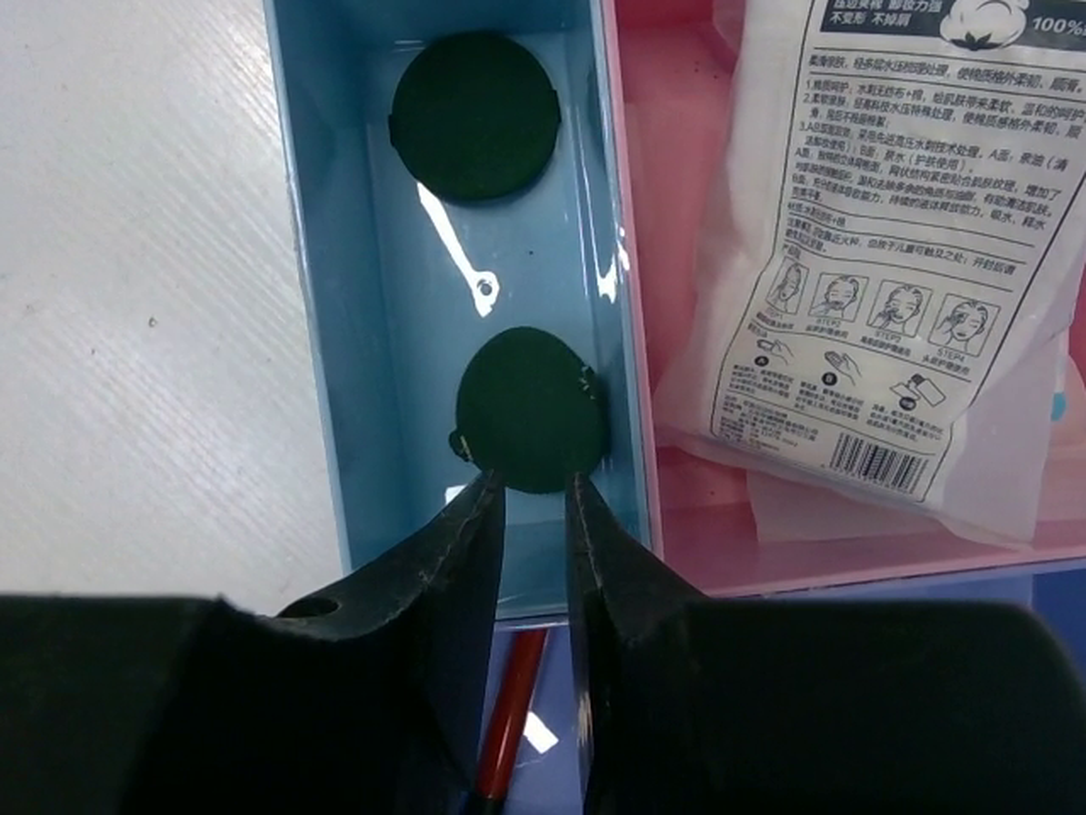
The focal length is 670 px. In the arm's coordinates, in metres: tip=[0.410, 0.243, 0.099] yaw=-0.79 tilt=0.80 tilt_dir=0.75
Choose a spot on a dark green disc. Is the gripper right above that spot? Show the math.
Dark green disc: pixel (530, 408)
Going straight down, the gripper lands at: (534, 450)
Error right in the image ≈ -0.001 m
Error up in the image ≈ 0.014 m
Image right, in the arm's axes = (cos(yaw), sin(yaw)) = (cos(-0.79), sin(-0.79)) = (0.704, -0.710)
Image up, in the arm's axes = (-sin(yaw), cos(yaw)) = (0.710, 0.704)
Move = error right × image right + error up × image up = -0.001 × (0.704, -0.710) + 0.014 × (0.710, 0.704) = (0.009, 0.011) m
Target = tip + move = (0.410, 0.243) + (0.009, 0.011) = (0.419, 0.254) m
Distance to move = √(0.009² + 0.011²) = 0.014 m
Lined up (within 0.02 m)? 0.014 < 0.02, so yes
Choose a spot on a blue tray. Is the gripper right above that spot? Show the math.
Blue tray: pixel (306, 255)
Going straight down, the gripper lands at: (534, 450)
Error right in the image ≈ -0.051 m
Error up in the image ≈ 0.052 m
Image right, in the arm's axes = (cos(yaw), sin(yaw)) = (cos(-0.79), sin(-0.79)) = (0.704, -0.710)
Image up, in the arm's axes = (-sin(yaw), cos(yaw)) = (0.710, 0.704)
Move = error right × image right + error up × image up = -0.051 × (0.704, -0.710) + 0.052 × (0.710, 0.704) = (0.001, 0.073) m
Target = tip + move = (0.410, 0.243) + (0.001, 0.073) = (0.411, 0.316) m
Distance to move = √(0.001² + 0.073²) = 0.073 m
Lined up (within 0.02 m)? 0.073 ≥ 0.02, so no
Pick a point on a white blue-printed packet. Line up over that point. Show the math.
White blue-printed packet: pixel (883, 255)
Going straight down, the gripper lands at: (534, 450)
Error right in the image ≈ 0.071 m
Error up in the image ≈ 0.051 m
Image right, in the arm's axes = (cos(yaw), sin(yaw)) = (cos(-0.79), sin(-0.79)) = (0.704, -0.710)
Image up, in the arm's axes = (-sin(yaw), cos(yaw)) = (0.710, 0.704)
Move = error right × image right + error up × image up = 0.071 × (0.704, -0.710) + 0.051 × (0.710, 0.704) = (0.086, -0.015) m
Target = tip + move = (0.410, 0.243) + (0.086, -0.015) = (0.496, 0.228) m
Distance to move = √(0.086² + (-0.015)²) = 0.087 m
Lined up before the move (within 0.02 m)? 0.087 ≥ 0.02, so no
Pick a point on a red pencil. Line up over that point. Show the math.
Red pencil: pixel (515, 713)
Going straight down, the gripper lands at: (534, 450)
Error right in the image ≈ -0.007 m
Error up in the image ≈ -0.091 m
Image right, in the arm's axes = (cos(yaw), sin(yaw)) = (cos(-0.79), sin(-0.79)) = (0.704, -0.710)
Image up, in the arm's axes = (-sin(yaw), cos(yaw)) = (0.710, 0.704)
Move = error right × image right + error up × image up = -0.007 × (0.704, -0.710) + (-0.091) × (0.710, 0.704) = (-0.070, -0.059) m
Target = tip + move = (0.410, 0.243) + (-0.070, -0.059) = (0.340, 0.184) m
Distance to move = √((-0.070)² + (-0.059)²) = 0.092 m
Lined up before the move (within 0.02 m)? 0.092 ≥ 0.02, so no
